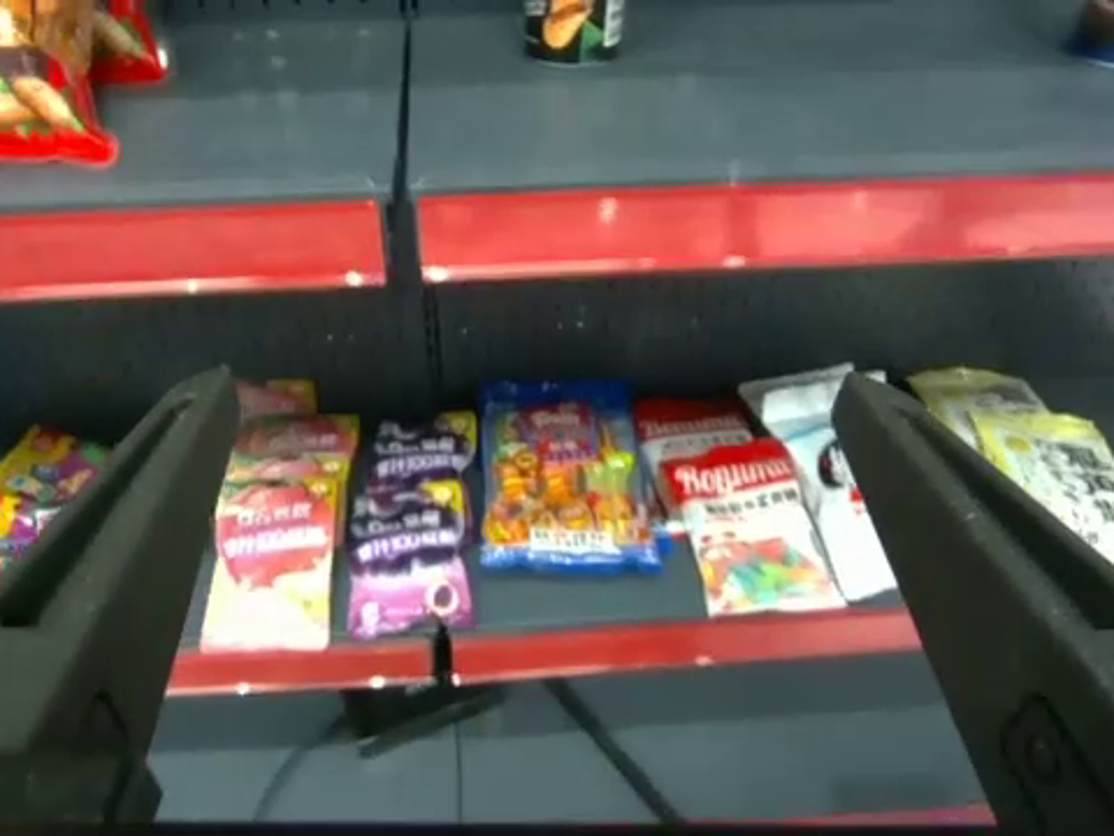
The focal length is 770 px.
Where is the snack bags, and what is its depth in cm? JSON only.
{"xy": [544, 477], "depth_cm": 72.8}
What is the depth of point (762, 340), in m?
0.82
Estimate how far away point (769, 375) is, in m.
0.85
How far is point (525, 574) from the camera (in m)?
0.69
